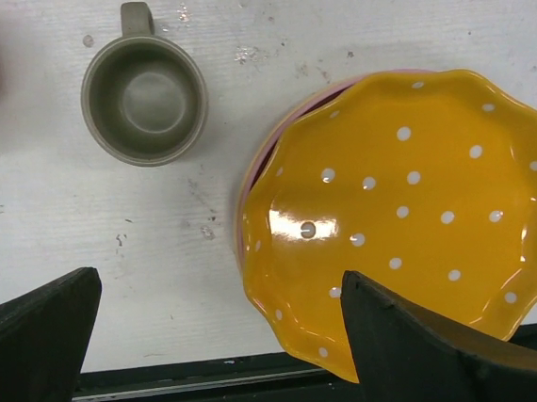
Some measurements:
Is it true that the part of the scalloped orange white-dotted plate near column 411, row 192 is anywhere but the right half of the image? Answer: no
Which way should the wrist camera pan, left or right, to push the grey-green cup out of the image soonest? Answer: right
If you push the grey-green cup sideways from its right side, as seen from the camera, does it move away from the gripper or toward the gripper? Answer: away from the gripper
